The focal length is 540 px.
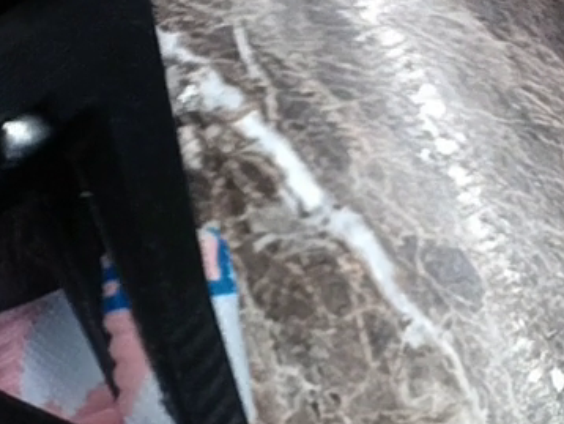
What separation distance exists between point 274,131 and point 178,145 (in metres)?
0.04

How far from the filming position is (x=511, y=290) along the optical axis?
0.10 m

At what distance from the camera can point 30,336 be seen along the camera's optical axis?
10.3 cm

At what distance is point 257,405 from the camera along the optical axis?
0.10 metres

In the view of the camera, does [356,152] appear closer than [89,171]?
No

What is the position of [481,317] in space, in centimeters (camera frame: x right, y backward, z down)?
(4.0, -10.2, 2.0)

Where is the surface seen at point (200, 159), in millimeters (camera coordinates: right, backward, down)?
(-17, -111, -11)

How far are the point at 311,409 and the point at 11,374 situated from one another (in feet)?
0.21

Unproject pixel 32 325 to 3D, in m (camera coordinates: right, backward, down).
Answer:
(-0.052, -0.104, 0.024)

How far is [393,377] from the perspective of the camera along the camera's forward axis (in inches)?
4.01

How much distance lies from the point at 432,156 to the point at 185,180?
0.184ft

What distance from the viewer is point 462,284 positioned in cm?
10.3

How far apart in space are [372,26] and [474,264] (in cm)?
5.3

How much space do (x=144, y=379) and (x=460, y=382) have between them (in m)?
0.06

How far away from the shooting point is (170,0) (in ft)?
0.38

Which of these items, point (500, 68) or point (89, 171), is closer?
point (89, 171)

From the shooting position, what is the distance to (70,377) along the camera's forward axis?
10.2cm

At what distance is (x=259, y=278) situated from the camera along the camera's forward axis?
0.11m

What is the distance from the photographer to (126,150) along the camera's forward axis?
64 millimetres

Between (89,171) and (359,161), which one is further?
(359,161)
